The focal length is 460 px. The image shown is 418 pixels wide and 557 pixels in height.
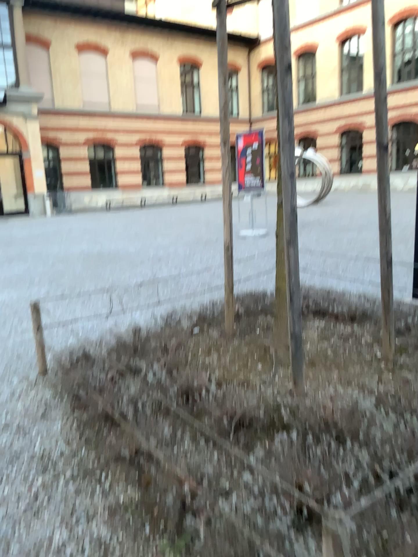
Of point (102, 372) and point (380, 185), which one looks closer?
point (380, 185)

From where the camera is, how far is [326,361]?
3.10 metres

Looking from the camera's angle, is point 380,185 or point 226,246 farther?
point 226,246

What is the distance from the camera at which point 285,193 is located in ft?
9.82

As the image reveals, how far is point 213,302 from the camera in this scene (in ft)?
13.5

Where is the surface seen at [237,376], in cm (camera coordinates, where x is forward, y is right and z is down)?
(290, 18, 65)

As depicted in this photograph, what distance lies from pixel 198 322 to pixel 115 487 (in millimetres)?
1688

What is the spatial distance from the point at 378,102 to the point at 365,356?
1.61 metres

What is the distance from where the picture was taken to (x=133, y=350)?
3.12 metres

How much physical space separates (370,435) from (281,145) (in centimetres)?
178

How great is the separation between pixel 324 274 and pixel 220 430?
9.37 feet

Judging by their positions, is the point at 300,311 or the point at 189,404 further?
the point at 300,311

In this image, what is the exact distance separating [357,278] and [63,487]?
342cm

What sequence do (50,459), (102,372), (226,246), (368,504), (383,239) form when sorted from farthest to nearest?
(226,246) → (102,372) → (383,239) → (50,459) → (368,504)

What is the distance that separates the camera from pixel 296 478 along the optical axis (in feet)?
6.20

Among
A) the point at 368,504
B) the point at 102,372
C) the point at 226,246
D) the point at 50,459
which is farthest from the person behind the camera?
the point at 226,246

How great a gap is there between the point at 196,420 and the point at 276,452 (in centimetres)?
59

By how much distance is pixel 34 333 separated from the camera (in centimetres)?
357

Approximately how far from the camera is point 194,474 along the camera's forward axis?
2.16 meters

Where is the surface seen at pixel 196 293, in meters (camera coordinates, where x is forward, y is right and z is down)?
(4.38, -0.11, 0.20)

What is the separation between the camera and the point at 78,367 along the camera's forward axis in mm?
3162

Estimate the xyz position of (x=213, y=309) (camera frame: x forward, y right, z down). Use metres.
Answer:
(3.99, 0.05, 0.32)

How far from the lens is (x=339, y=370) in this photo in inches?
116
